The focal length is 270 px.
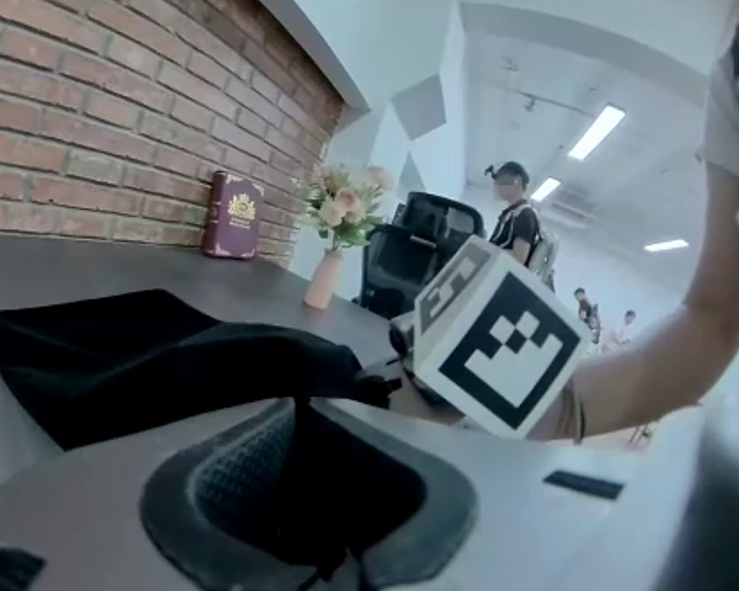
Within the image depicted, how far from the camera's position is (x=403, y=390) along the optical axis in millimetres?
163

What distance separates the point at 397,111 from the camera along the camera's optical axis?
3.260ft

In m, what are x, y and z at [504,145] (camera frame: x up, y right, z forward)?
(2.156, 2.138, 3.660)

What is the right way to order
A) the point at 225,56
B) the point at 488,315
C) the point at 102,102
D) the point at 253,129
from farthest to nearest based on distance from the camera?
the point at 253,129
the point at 225,56
the point at 102,102
the point at 488,315

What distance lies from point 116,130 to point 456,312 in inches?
24.52

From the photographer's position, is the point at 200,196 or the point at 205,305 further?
the point at 200,196

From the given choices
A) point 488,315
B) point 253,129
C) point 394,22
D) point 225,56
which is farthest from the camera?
point 394,22

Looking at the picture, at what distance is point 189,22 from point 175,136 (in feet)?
0.88

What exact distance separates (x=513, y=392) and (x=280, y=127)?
0.88 metres

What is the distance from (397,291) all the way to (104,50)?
110.6 centimetres

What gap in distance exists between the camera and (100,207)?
1.108 feet

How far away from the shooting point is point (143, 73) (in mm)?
291

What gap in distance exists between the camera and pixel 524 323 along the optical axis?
116 mm

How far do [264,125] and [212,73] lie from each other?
228 millimetres

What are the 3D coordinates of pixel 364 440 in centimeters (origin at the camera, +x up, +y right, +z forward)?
(-4.6, 0.0, 8.2)

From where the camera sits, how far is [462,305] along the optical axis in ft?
0.39

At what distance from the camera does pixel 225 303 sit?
39.9 centimetres

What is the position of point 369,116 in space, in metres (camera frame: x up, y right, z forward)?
(0.686, 0.031, 0.921)

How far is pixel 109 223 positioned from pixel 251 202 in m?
0.38

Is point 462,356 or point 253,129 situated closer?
point 462,356

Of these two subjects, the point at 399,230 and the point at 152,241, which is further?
the point at 399,230

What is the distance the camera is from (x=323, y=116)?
870 millimetres

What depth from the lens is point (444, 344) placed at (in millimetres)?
115
